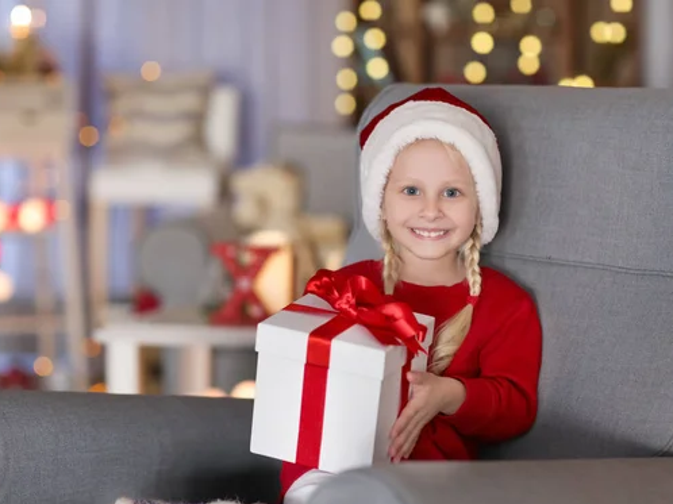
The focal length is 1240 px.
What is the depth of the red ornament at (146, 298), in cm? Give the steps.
Endpoints: (132, 301), (161, 301)
Actual size: about 7.0 cm
Apparent size = 161 - 132 = 29 px
Distance from the camera = focal length * actual size / apparent size = 1240 * 7.0 / 29 = 299.3 cm
